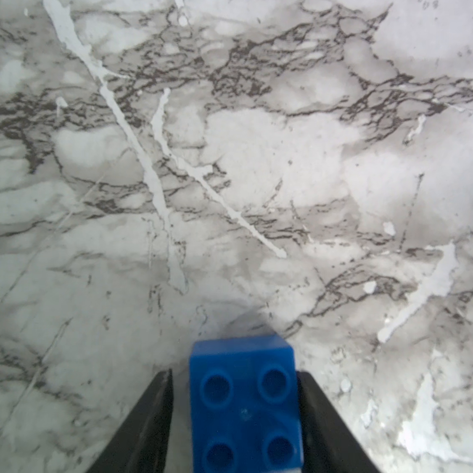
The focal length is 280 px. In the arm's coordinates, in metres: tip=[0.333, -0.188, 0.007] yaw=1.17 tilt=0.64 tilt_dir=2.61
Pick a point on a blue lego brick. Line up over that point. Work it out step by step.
Blue lego brick: at (244, 404)
Where the gripper would land: (229, 385)
Gap right in the picture ≈ 0.003 m
Gap up in the picture ≈ 0.001 m
Picture right, in the arm's axes = (cos(yaw), sin(yaw)) = (cos(1.17), sin(1.17)) = (0.390, 0.921)
Picture up, in the arm's axes = (-sin(yaw), cos(yaw)) = (-0.921, 0.390)
Move = gap right × picture right + gap up × picture up = 0.003 × (0.390, 0.921) + 0.001 × (-0.921, 0.390) = (0.000, 0.003) m
Target = tip + move = (0.333, -0.188) + (0.000, 0.003) = (0.333, -0.185) m
Distance to move = √(0.000² + 0.003²) = 0.003 m
Lined up before moving (within 0.02 m)? 0.003 < 0.02, so yes
